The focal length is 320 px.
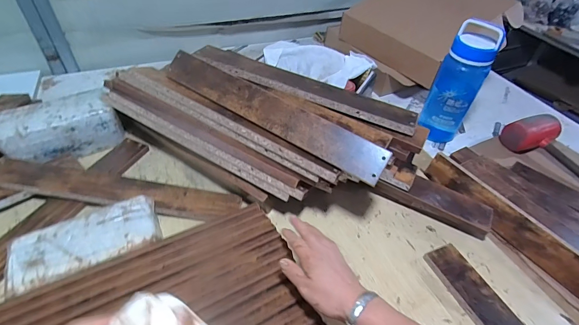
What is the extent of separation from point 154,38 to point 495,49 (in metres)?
0.946

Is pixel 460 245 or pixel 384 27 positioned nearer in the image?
pixel 460 245

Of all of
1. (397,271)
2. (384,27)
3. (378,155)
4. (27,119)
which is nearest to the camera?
(378,155)

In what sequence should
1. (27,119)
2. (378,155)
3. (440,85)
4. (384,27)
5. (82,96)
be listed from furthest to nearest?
1. (384,27)
2. (440,85)
3. (82,96)
4. (27,119)
5. (378,155)

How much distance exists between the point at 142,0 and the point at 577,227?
3.997 feet

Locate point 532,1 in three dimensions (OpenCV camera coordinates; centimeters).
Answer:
(128.5, -85.2, 170.4)

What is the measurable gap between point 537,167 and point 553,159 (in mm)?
39

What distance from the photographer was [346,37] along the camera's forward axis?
106.8 cm

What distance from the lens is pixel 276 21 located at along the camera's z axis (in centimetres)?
119.3

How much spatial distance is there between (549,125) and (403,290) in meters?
0.668

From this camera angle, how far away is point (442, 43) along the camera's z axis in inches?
35.83

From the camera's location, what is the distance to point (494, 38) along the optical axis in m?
0.696

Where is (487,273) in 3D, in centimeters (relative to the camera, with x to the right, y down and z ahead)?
(35.3, 19.9, 57.6)

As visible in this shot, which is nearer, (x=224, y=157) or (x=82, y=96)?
(x=224, y=157)

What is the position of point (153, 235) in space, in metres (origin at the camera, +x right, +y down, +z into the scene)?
(-0.219, 0.118, 0.520)

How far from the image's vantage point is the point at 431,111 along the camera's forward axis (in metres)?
0.834

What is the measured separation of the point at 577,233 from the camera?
628 millimetres

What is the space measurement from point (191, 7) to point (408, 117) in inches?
31.67

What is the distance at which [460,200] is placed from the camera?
2.093 ft

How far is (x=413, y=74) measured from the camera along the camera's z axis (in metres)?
0.990

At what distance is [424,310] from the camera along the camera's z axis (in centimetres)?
51.8

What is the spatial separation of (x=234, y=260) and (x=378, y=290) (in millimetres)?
246

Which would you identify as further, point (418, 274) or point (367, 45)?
point (367, 45)
